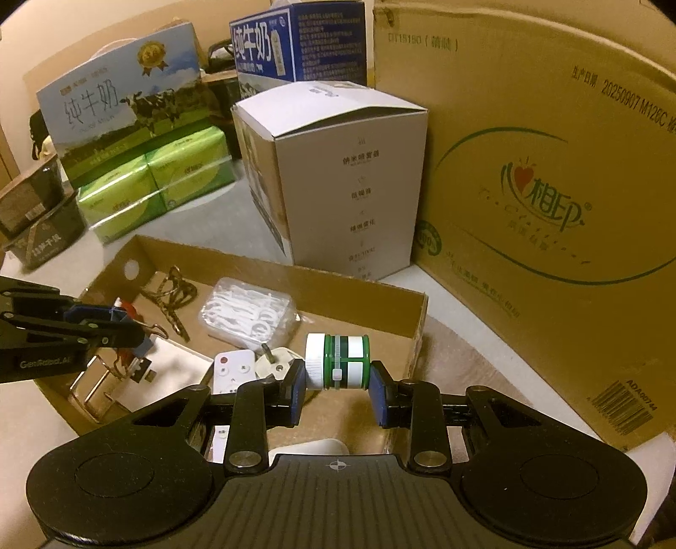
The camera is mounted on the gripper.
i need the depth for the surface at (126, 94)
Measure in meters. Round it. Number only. 0.33
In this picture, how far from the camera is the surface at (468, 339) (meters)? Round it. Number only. 0.29
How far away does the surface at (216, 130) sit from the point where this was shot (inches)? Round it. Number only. 18
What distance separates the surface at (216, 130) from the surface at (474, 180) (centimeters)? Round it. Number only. 42
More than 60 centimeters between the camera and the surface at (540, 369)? no
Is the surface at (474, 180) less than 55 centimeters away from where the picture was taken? yes
